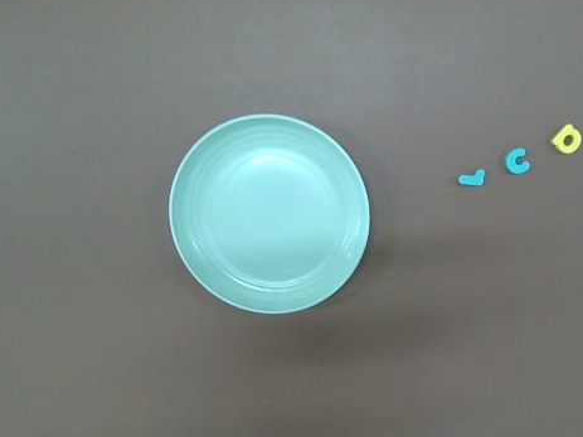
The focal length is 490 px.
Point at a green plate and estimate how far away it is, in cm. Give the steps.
Position in the image: (271, 215)
Endpoints: (169, 214), (368, 214)
Size in pixels = 368 − 169 = 199 px
Actual size ≈ 19.7 cm
Depth = focal length × actual size ÷ size in pixels = 490 × 19.7 ÷ 199 = 48.5 cm
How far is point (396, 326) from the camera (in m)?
0.54
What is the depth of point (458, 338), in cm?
54.2
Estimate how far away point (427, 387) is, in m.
0.56
